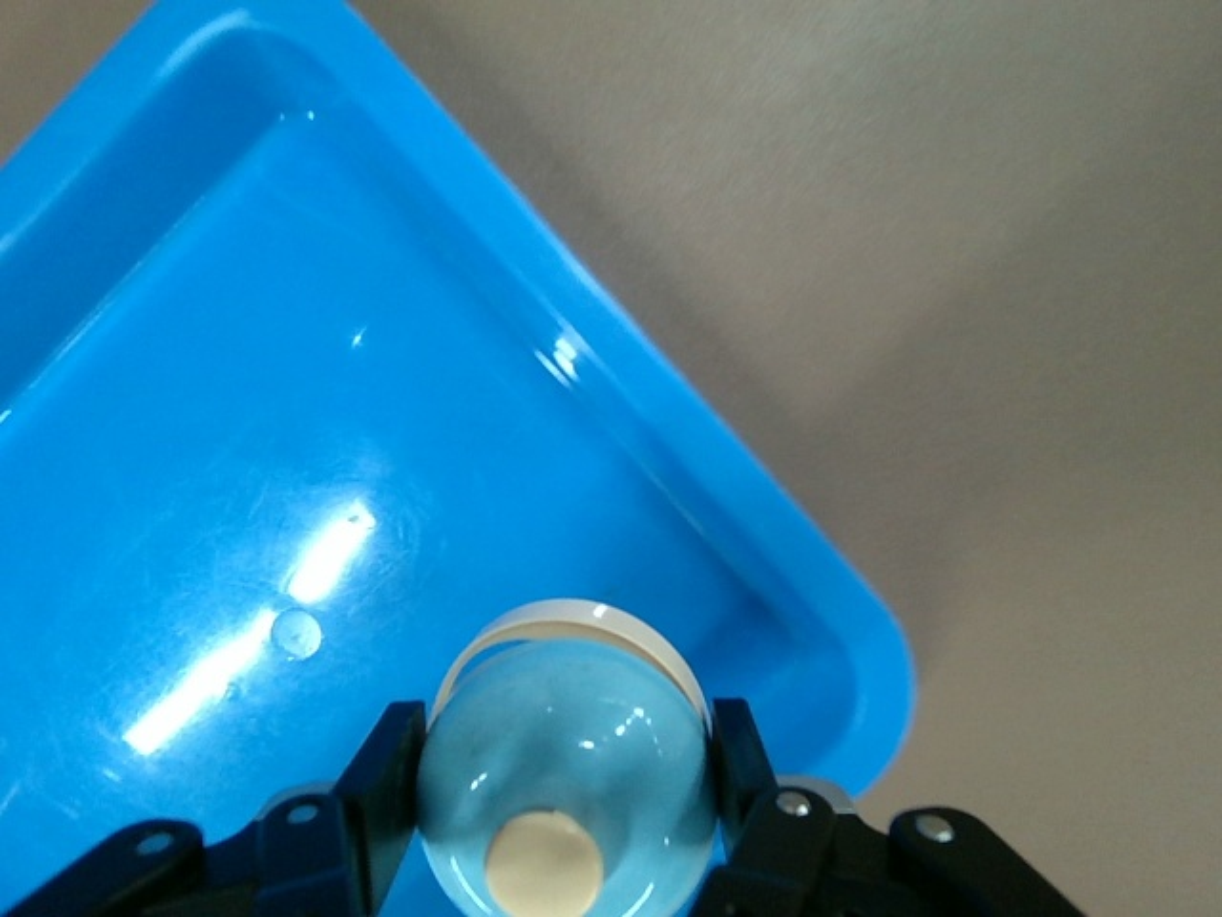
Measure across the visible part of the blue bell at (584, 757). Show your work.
Actual size: about 5.4 cm
Edges: (422, 757), (711, 757)
Size in pixels = 711 - 422 = 289 px
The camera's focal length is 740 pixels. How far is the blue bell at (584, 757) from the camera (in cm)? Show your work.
Distance from the camera = focal length * actual size / size in pixels = 740 * 5.4 / 289 = 13.8 cm
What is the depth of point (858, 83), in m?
0.203
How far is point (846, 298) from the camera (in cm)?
21.0
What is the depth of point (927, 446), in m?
0.214
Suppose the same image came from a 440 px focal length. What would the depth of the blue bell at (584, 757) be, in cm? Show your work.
Distance from the camera = focal length * actual size / size in pixels = 440 * 5.4 / 289 = 8.2 cm
